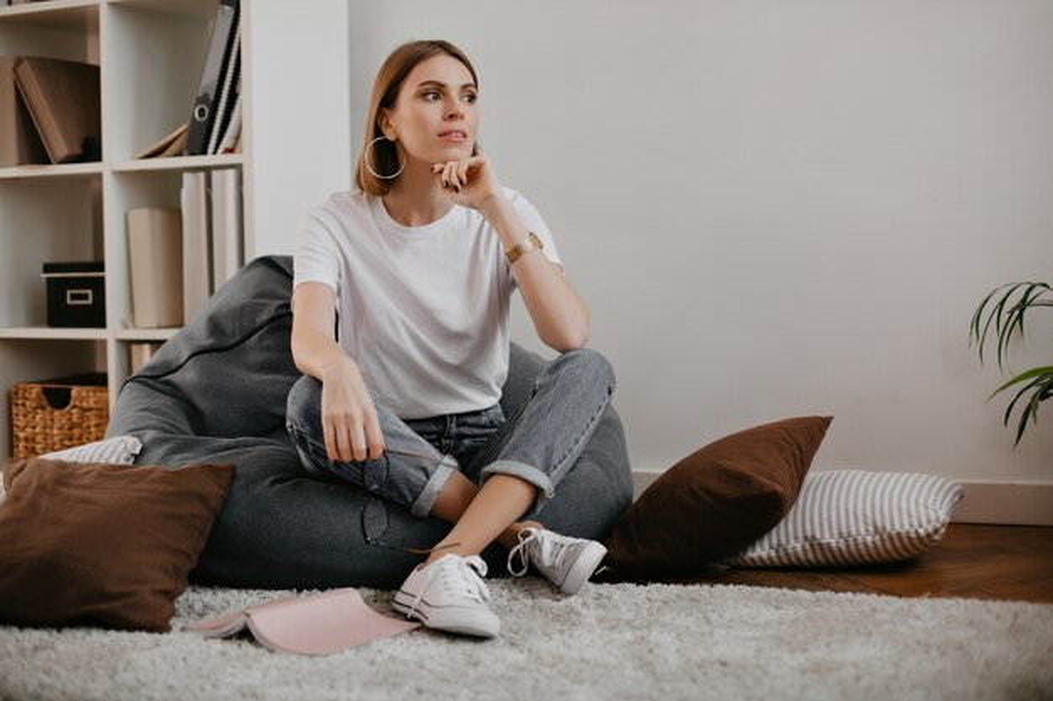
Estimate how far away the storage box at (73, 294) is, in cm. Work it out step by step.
Edges: (73, 261), (73, 328)
Actual span ≈ 18.2 cm
Span in pixels = 328 - 261 = 67 px
Focal length ≈ 1210 px
Depth = focal length × actual span / span in pixels = 1210 × 18.2 / 67 = 328.7 cm
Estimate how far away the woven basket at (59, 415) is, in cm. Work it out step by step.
Edges: (9, 414), (109, 414)
Actual span ≈ 27.1 cm
Span in pixels = 109 - 9 = 100 px
Depth = focal length × actual span / span in pixels = 1210 × 27.1 / 100 = 327.9 cm
